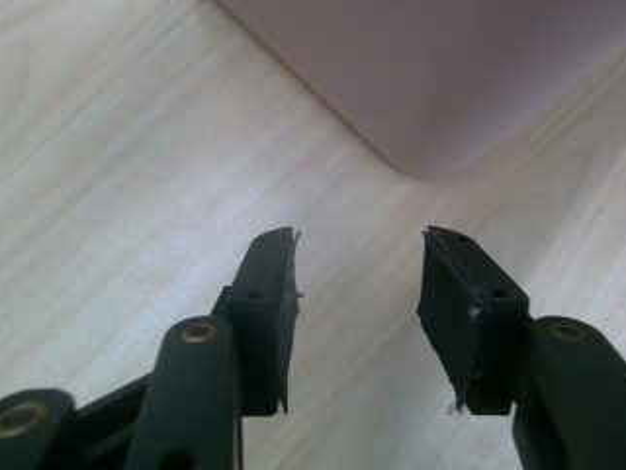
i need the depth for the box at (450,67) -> About 175 millimeters
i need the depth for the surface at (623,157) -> About 172 millimeters
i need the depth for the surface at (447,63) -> About 175 millimeters
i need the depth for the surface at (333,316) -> About 156 millimeters
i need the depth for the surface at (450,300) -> About 86 millimeters
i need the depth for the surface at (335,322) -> About 155 millimeters
